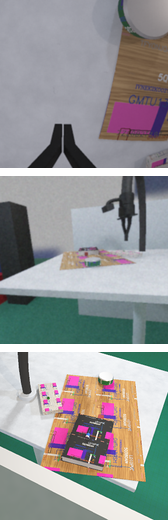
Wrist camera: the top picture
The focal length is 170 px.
<question>Need depth of the can at pixel <147, 10> from the camera.</question>
<answer>About 19.6 centimeters from the camera.</answer>
<question>Need depth of the point at <127, 8> from the camera.</question>
<answer>About 19.4 centimeters from the camera.</answer>
<question>Need depth of the point at <62, 10> from the camera.</question>
<answer>About 22.3 centimeters from the camera.</answer>
<question>Need depth of the point at <60, 111> from the camera.</question>
<answer>About 27.0 centimeters from the camera.</answer>
<question>Need depth of the point at <66, 7> from the camera.</question>
<answer>About 22.2 centimeters from the camera.</answer>
